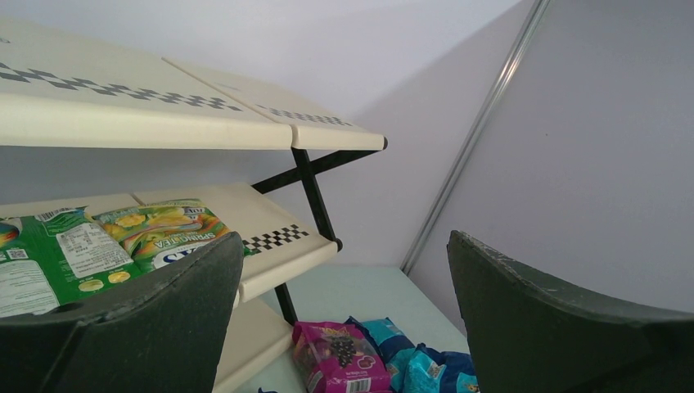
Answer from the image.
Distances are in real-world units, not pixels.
Input: distance the spot at pixel x=149, y=82 and the spot at pixel x=64, y=168
Output: Looks like 41.2 centimetres.
Input: Could you work out the distance between the spot at pixel x=489, y=162 and the spot at pixel x=362, y=281?
Output: About 49.3 centimetres.
Input: Figure out whether the spot at pixel x=149, y=82 or the spot at pixel x=489, y=162 is nearer the camera.
Output: Looks like the spot at pixel x=149, y=82.
Input: the spot at pixel x=64, y=168 or the spot at pixel x=516, y=356 nearer to camera
Output: The spot at pixel x=516, y=356 is closest.
Input: Find the distance between the spot at pixel x=408, y=312 and the camera.
Output: About 94.6 centimetres from the camera.
